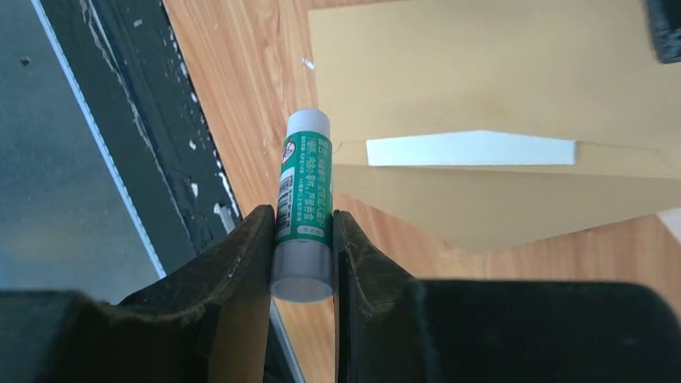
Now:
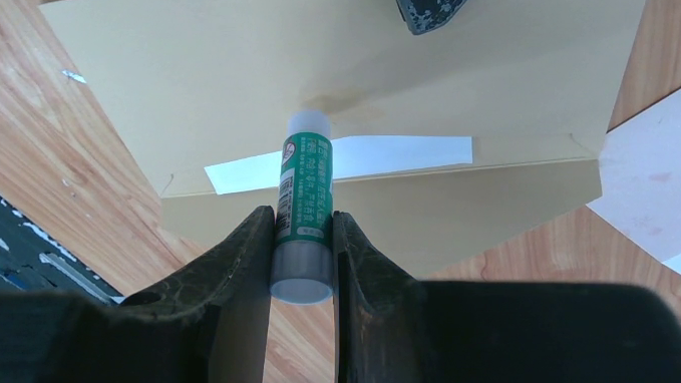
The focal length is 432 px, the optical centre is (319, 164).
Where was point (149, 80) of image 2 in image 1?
[354, 72]
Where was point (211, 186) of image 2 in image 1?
[366, 158]
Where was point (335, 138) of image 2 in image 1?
[467, 131]
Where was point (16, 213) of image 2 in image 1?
[219, 163]
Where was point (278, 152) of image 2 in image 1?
[423, 140]
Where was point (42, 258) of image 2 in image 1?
[215, 208]
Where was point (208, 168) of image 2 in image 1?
[369, 142]
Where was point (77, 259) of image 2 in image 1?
[240, 214]
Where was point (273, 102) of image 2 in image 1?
[430, 99]
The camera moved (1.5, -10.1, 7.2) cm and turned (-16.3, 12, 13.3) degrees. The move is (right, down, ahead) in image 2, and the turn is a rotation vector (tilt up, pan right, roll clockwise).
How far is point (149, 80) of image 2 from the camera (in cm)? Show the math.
Same point in image 1: (354, 72)
Lens distortion: small
Without the rotation = (354, 72) rotated by (16.3, -12, -13.3) degrees = (222, -65)
Shift in y = -65 - 80 = -145 px
Pixels from centre = -65 - 164 = -229 px
Depth = (focal length × move down - pixels from centre × move ahead) / shift = (432 × (-10.1) - (-229) × 7.2) / (-145) = (-4363.2 - (-1648.8)) / (-145) = -2714.4 / (-145) = 18.7 cm
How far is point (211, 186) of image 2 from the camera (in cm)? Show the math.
Same point in image 1: (366, 158)
Lens distortion: small
Without the rotation = (366, 158) rotated by (16.3, -12, -13.3) degrees = (258, 31)
Shift in y = 31 - 186 = -155 px
Pixels from centre = 31 - 164 = -133 px
Depth = (focal length × move down - pixels from centre × move ahead) / shift = (432 × (-10.1) - (-133) × 7.2) / (-155) = (-4363.2 - (-957.6)) / (-155) = -3405.6 / (-155) = 22.0 cm
